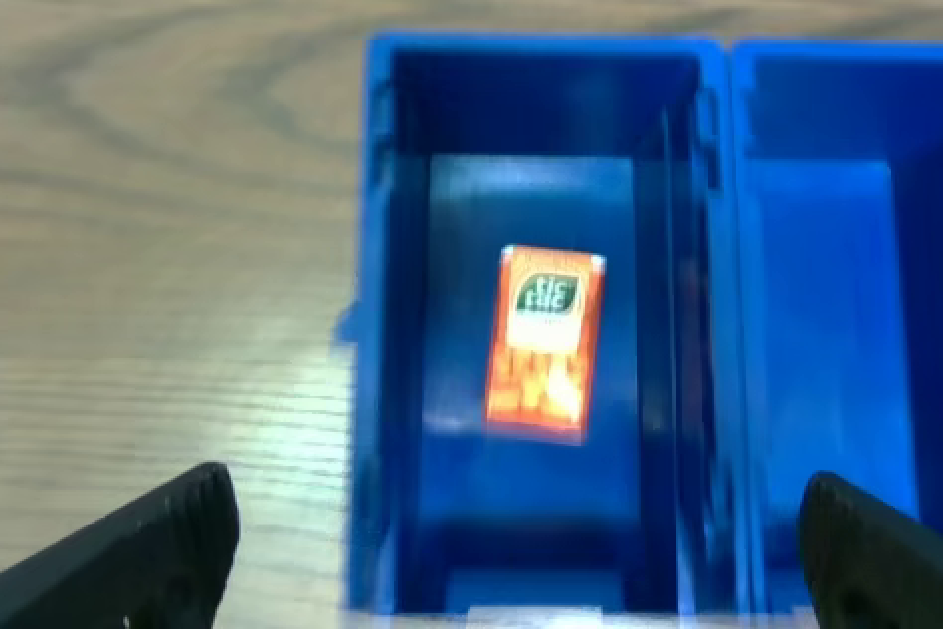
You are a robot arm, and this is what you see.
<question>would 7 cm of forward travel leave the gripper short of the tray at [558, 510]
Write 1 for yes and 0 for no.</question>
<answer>1</answer>
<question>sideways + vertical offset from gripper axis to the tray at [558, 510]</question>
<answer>It's 0.5 in to the right and 4.2 in down in the gripper's frame.</answer>
